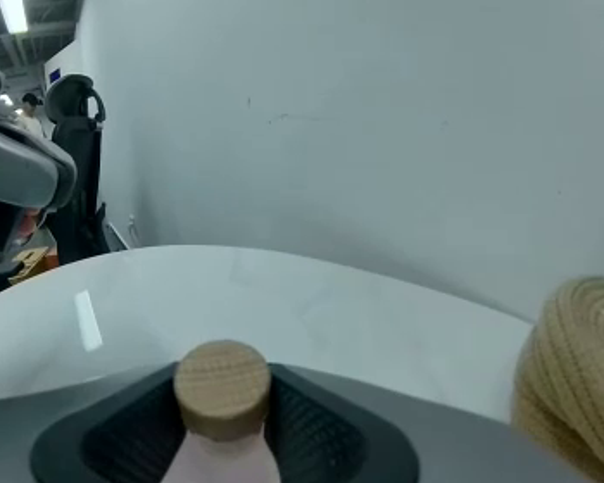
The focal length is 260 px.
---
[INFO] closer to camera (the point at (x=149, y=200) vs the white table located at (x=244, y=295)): the white table located at (x=244, y=295)
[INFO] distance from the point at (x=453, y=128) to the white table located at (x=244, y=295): 286mm
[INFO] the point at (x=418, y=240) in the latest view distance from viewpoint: 325mm
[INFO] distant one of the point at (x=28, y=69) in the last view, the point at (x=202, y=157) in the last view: the point at (x=28, y=69) in the last view
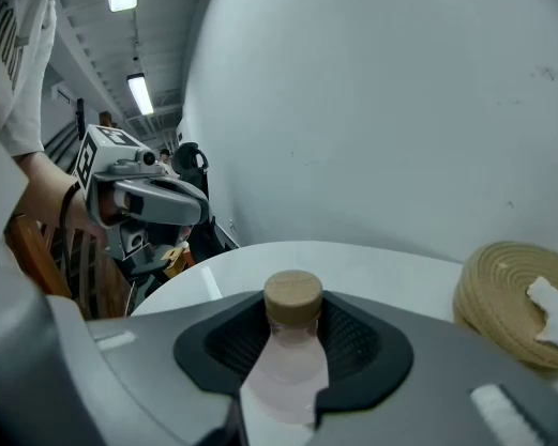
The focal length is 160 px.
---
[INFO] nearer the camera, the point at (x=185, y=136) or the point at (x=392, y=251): the point at (x=392, y=251)
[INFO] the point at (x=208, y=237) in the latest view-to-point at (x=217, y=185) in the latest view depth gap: 616mm
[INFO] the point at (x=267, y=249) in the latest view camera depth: 422mm
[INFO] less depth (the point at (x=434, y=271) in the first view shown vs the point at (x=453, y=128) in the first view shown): the point at (x=453, y=128) in the first view shown
